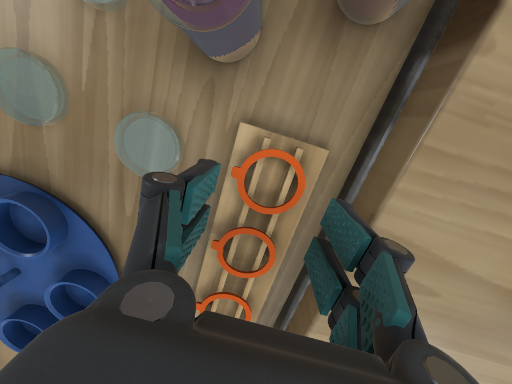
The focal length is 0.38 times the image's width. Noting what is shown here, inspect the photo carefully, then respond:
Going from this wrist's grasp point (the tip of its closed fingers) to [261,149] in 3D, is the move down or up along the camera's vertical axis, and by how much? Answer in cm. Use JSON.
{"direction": "up", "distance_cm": 5.5}

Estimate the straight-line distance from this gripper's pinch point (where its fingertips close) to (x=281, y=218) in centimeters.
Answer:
7.6

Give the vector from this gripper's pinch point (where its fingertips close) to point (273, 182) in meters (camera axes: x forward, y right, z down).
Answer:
(0.062, 0.010, -0.028)

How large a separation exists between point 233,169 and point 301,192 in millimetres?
61

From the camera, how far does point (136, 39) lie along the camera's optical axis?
0.163m

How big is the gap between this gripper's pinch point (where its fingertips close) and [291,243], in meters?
0.103

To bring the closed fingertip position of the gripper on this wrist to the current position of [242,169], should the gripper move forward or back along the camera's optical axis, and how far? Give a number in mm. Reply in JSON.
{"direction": "forward", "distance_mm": 47}

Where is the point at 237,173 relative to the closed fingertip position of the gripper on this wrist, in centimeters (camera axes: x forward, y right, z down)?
(4.8, -2.1, -3.5)

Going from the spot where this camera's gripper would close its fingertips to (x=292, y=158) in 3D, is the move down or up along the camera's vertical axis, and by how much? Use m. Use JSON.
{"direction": "up", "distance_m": 0.047}

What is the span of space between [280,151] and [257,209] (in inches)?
2.16

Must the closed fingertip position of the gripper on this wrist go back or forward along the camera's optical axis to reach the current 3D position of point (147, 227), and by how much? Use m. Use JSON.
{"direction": "back", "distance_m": 0.068}

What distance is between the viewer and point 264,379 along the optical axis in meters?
0.028

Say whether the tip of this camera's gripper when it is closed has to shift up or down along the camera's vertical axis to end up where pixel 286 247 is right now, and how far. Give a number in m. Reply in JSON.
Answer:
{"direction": "down", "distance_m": 0.037}

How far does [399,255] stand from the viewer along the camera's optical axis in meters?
0.081

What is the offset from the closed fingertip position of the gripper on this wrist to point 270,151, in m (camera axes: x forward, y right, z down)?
(0.041, 0.006, -0.053)

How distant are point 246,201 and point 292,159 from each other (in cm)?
5.4

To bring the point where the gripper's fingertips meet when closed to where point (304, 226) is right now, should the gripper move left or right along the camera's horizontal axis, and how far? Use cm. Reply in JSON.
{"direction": "right", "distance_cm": 4.4}

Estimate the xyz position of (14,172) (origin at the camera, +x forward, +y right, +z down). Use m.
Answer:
(0.206, -0.240, -0.019)

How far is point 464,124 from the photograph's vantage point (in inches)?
5.02

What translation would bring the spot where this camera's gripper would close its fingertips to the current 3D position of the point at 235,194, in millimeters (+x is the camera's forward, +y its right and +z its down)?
(67, -25, -17)
